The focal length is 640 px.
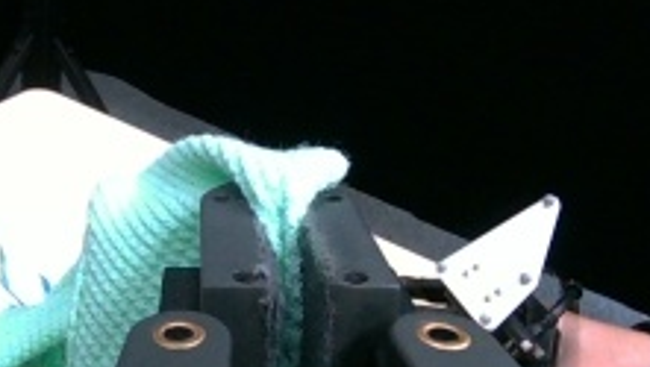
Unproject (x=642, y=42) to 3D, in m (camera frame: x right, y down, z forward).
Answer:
(0.546, -0.247, 1.229)

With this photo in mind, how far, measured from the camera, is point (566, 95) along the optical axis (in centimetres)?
130.9

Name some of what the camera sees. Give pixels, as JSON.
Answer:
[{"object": "green knit", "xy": [33, 356]}]

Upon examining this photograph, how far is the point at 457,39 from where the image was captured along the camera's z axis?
1.334m

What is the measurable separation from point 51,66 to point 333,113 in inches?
31.32

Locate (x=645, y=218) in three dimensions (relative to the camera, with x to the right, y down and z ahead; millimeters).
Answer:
(609, 69, 1352)

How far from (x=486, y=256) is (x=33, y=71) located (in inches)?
62.52

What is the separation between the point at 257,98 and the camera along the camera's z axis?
156.2 cm

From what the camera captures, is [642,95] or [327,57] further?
[327,57]

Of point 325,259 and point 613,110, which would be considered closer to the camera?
point 325,259

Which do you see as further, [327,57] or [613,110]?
[327,57]

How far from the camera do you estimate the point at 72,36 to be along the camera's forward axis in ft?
5.597

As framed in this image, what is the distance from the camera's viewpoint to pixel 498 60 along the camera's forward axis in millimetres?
1322

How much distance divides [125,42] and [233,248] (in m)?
1.685

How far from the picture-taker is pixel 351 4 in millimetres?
1375

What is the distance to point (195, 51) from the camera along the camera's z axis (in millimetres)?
1570

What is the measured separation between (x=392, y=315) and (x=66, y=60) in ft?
5.725

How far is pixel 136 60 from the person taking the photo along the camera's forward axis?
164.9cm
